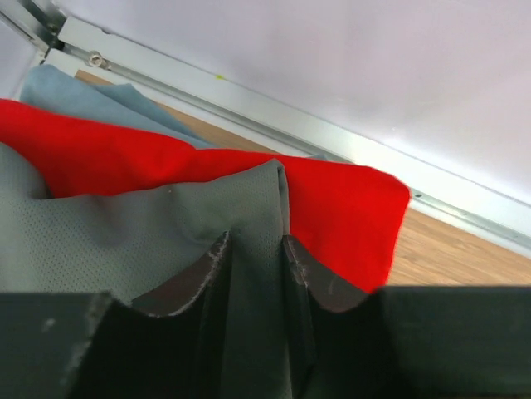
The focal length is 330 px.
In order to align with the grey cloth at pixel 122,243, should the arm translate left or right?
left
